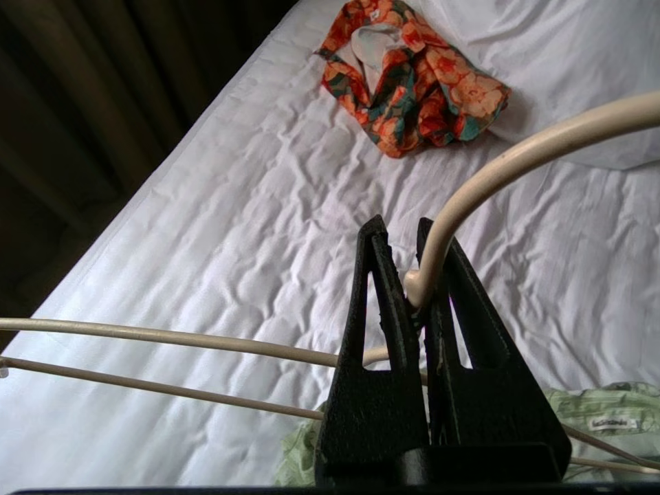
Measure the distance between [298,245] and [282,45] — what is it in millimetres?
539

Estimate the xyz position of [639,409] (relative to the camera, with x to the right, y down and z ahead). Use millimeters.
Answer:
(399, 210, 529)

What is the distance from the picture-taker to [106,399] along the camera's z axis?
647mm

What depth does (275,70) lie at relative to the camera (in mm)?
982

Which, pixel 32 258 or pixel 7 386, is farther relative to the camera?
pixel 32 258

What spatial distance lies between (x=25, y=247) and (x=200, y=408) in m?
1.07

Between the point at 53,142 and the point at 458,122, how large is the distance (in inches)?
45.31

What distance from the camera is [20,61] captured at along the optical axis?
1.18 m

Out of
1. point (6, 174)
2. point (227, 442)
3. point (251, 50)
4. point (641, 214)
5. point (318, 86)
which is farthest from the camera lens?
point (251, 50)

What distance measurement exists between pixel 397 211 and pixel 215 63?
1264 millimetres

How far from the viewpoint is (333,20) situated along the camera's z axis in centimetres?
105.1

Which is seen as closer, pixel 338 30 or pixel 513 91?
pixel 513 91

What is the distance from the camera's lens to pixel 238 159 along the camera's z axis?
858mm

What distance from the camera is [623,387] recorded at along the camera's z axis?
1.835ft

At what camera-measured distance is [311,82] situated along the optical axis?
951mm

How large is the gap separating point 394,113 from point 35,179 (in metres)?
1.05

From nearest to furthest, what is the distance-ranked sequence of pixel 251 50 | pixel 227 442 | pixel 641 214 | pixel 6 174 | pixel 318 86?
pixel 227 442 → pixel 641 214 → pixel 318 86 → pixel 6 174 → pixel 251 50

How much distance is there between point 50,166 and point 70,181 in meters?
0.09

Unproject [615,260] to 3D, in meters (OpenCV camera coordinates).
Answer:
(0.465, 0.022, 0.675)

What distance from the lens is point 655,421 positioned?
1.694 ft

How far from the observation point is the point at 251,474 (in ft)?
1.90

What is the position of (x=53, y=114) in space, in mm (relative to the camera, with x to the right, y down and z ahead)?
(-755, -367, 1290)

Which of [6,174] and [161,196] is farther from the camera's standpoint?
[6,174]
